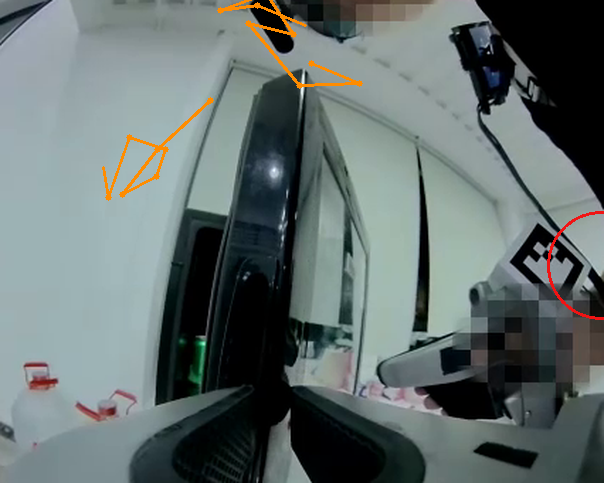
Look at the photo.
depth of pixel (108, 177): 0.73 m
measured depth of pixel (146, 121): 0.87 m
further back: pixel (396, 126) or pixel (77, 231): pixel (396, 126)
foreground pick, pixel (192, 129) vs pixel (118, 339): pixel (118, 339)
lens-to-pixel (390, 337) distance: 1.36 m
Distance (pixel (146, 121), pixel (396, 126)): 2.06 m
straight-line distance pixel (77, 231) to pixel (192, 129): 0.74 m
